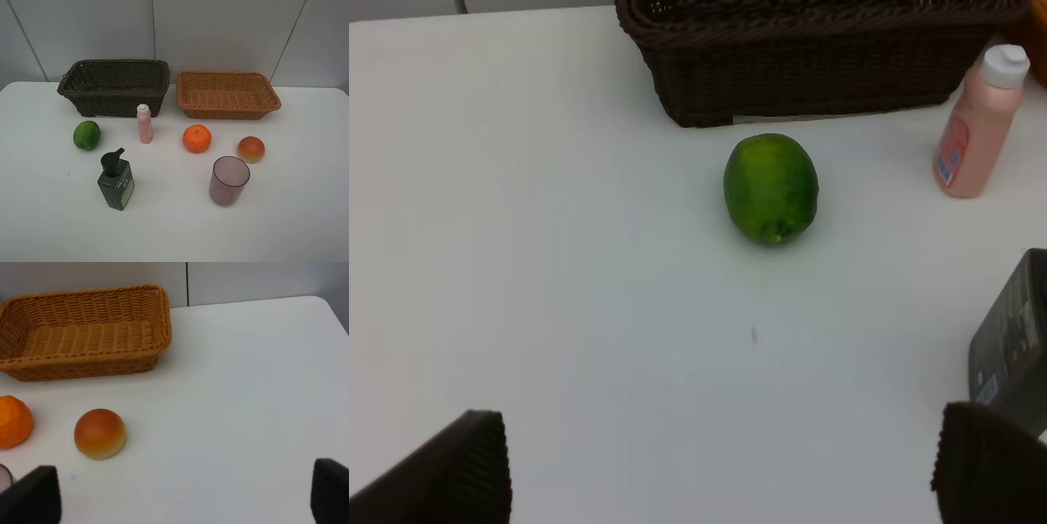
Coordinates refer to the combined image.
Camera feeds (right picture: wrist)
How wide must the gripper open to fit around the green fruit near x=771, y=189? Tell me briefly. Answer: The green fruit near x=771, y=189 measures 0.061 m across.
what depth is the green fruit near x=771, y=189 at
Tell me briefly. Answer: The z-distance from the camera to the green fruit near x=771, y=189 is 0.419 m.
